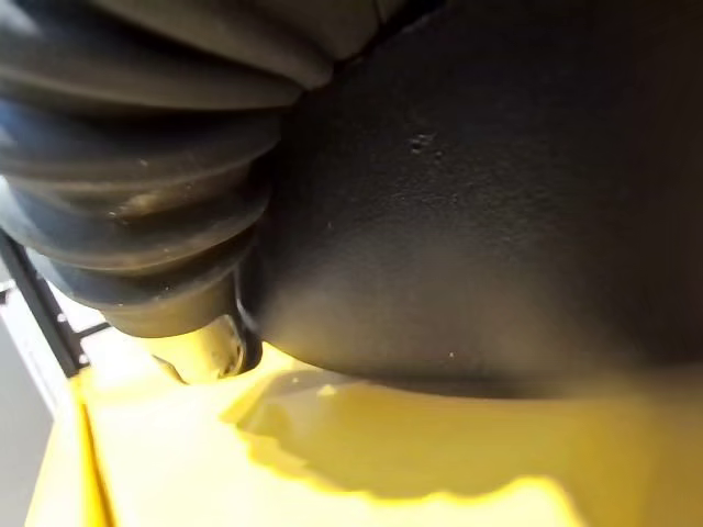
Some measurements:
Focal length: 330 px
- the spot at pixel [644, 213] depth (from camera): 1.9 inches
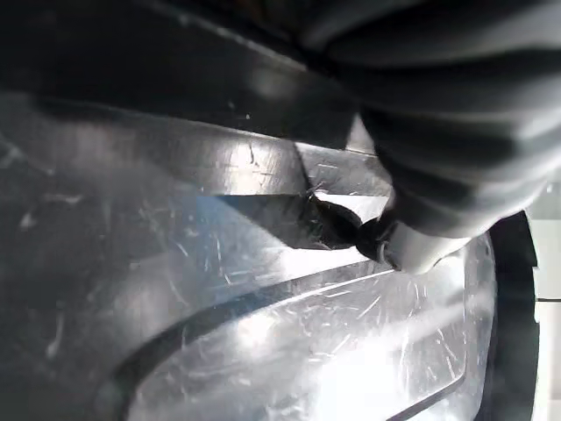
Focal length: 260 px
- the spot at pixel [120, 56] depth (from camera): 2.4 inches
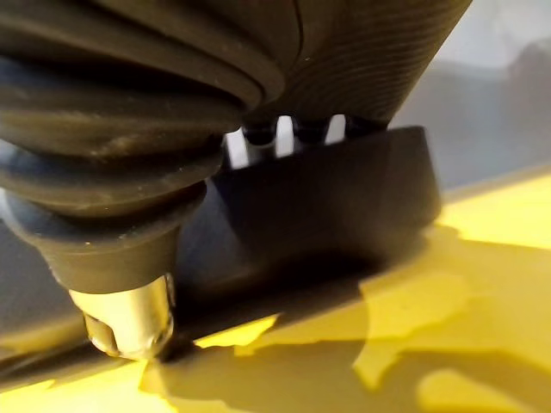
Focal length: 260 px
- the spot at pixel [258, 296] depth (from camera): 4.0 inches
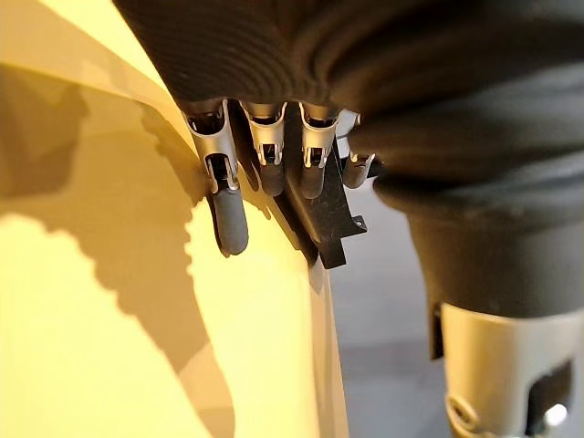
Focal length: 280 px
- the spot at pixel [64, 152] depth (from camera): 2.8 inches
